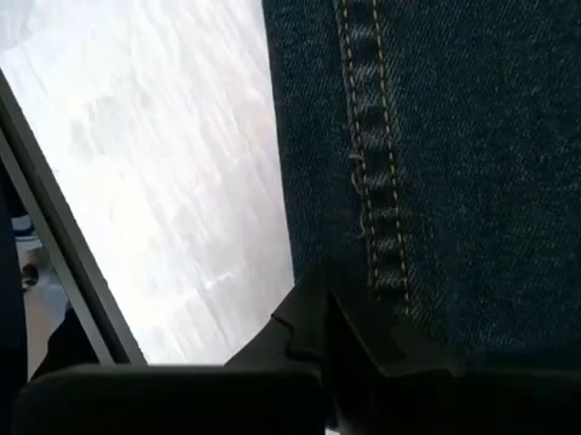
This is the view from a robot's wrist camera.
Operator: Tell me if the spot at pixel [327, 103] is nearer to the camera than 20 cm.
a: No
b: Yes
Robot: b
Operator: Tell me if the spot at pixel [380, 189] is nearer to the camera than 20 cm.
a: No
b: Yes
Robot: b
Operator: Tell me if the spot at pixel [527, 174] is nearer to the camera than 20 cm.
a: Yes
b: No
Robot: a
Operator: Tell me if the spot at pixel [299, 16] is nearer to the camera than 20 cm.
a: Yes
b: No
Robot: a
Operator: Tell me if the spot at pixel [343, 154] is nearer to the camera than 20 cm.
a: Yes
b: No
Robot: a
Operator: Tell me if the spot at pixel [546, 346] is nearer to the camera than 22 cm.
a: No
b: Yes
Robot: b
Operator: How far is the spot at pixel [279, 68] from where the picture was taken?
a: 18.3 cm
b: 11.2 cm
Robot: b
